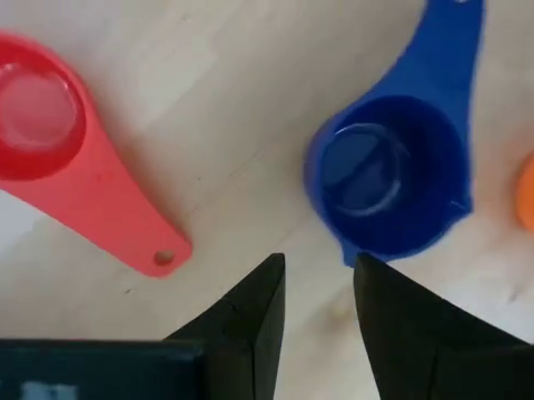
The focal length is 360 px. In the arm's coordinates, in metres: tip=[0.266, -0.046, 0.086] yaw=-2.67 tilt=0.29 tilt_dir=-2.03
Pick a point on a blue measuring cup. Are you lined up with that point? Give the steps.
Blue measuring cup: at (386, 168)
Going straight down, the gripper lands at: (264, 210)
Error right in the picture: about 0.069 m
Error up in the picture: about 0.023 m
Picture right, in the arm's axes = (cos(yaw), sin(yaw)) = (cos(-2.67), sin(-2.67)) = (-0.891, -0.454)
Picture up, in the arm's axes = (-sin(yaw), cos(yaw)) = (0.454, -0.891)
Move = error right * picture right + error up * picture up = 0.069 * (-0.891, -0.454) + 0.023 * (0.454, -0.891) = (-0.051, -0.052) m
New position = tip + move = (0.266, -0.046) + (-0.051, -0.052) = (0.215, -0.098) m
Length of the move = sqrt((-0.051)^2 + (-0.052)^2) = 0.073 m
Lined up (within 0.02 m)? 0.073 >= 0.02, so no
